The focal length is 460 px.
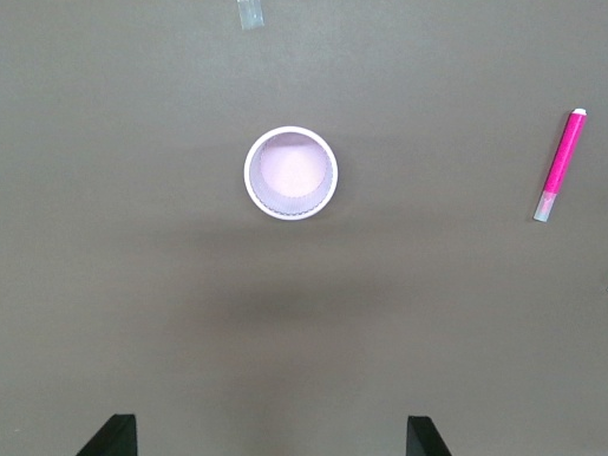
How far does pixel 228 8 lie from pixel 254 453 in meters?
0.568

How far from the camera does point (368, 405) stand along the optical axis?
0.612 metres

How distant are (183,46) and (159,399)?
448 mm

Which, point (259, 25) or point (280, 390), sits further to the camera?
point (280, 390)

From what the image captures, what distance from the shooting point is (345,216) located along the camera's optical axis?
0.551 m

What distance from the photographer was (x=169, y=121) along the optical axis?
0.525 metres

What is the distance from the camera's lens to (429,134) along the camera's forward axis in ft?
1.736

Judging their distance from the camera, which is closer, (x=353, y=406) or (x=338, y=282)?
(x=338, y=282)

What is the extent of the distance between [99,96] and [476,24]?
42.1cm

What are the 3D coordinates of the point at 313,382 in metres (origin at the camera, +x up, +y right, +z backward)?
(-0.207, 0.013, -0.603)

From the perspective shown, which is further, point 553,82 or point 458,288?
point 458,288

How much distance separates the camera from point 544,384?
1.984 ft

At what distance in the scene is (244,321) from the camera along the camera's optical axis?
0.583 meters

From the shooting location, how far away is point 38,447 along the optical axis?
2.058ft

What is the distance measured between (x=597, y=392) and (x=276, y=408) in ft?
1.438

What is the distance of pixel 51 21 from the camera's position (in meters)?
0.501

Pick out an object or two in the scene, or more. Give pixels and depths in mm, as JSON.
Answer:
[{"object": "pink cup", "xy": [292, 173], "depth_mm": 531}]

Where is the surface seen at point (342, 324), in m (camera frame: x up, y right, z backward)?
(-0.124, 0.050, -0.584)
